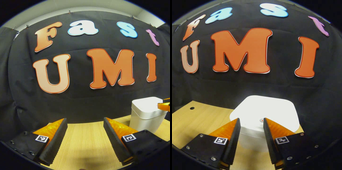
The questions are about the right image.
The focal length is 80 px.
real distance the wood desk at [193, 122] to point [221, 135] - 0.51 m
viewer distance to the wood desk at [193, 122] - 0.32 m
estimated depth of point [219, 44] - 0.33 m
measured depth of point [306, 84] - 0.42 m
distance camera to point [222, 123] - 0.40 m
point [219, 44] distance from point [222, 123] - 0.55 m
